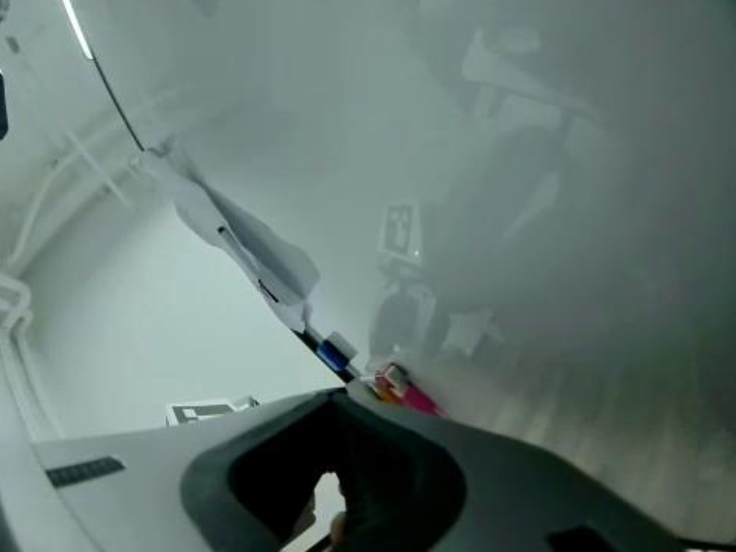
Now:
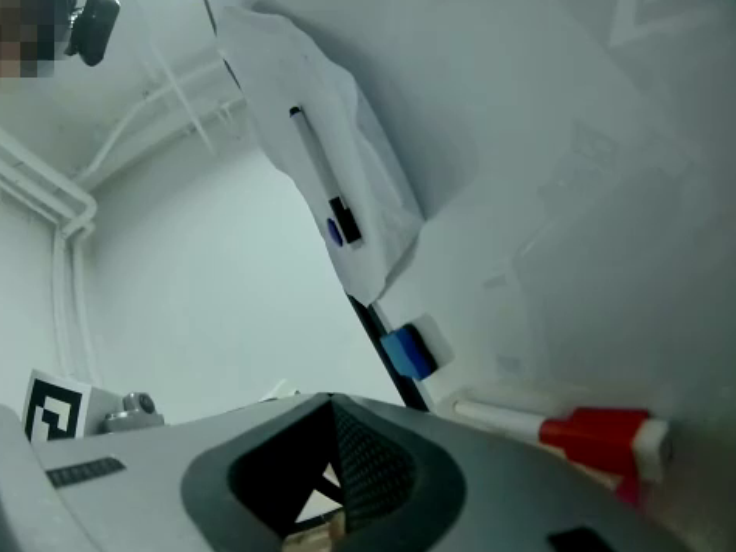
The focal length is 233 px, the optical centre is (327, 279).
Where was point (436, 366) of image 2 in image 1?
[347, 359]
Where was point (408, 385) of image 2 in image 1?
[347, 375]
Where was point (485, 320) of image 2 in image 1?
[343, 336]
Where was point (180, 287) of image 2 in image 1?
[135, 353]
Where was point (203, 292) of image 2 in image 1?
[160, 351]
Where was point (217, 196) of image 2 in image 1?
[147, 252]
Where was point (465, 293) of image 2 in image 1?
[332, 326]
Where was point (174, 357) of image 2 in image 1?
[151, 423]
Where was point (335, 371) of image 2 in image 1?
[306, 386]
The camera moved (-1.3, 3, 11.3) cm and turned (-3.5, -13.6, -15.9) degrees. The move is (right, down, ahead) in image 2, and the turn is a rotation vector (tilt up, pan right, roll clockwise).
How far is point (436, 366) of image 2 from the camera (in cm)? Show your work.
Match in image 1: (347, 359)
Lens distortion: too large to triangulate
Estimated depth ≈ 14.6 cm
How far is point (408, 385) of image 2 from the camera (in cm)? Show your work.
Match in image 1: (347, 375)
Lens distortion: too large to triangulate
Estimated depth ≈ 23.5 cm
